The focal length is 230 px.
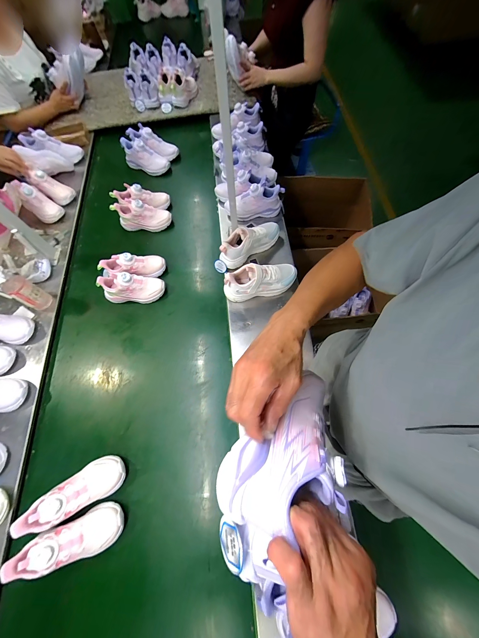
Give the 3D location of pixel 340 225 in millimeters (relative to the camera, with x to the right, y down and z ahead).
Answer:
(669, -617, 1545)

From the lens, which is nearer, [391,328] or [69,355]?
[391,328]

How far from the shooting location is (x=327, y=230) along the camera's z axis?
112.1cm

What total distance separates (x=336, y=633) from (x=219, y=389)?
1.695 ft

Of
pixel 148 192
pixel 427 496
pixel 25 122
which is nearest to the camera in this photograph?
pixel 427 496

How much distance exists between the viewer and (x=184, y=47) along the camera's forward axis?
1224 millimetres

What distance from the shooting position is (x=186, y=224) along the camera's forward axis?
935 millimetres

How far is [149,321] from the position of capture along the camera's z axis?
2.570ft

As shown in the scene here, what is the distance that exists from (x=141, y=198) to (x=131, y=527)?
3.371ft

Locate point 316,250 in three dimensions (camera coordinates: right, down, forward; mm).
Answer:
(365, -326, 1116)

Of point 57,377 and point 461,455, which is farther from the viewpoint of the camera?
point 57,377

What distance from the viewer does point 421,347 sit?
0.252m

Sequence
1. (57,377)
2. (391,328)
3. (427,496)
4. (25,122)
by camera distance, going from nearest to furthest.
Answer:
(427,496) < (391,328) < (57,377) < (25,122)

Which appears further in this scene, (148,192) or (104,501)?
(148,192)

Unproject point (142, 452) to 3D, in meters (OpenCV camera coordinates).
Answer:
(-0.266, 0.366, 0.641)

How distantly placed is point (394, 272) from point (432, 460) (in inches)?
8.06

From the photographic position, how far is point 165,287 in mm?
789

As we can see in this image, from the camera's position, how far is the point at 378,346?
32.4 cm

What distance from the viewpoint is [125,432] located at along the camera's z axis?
0.657 meters

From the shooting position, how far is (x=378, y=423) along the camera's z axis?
30.3 centimetres

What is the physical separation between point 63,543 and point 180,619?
1.007ft

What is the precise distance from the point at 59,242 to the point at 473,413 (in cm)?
116.4

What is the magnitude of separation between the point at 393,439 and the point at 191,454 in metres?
0.557
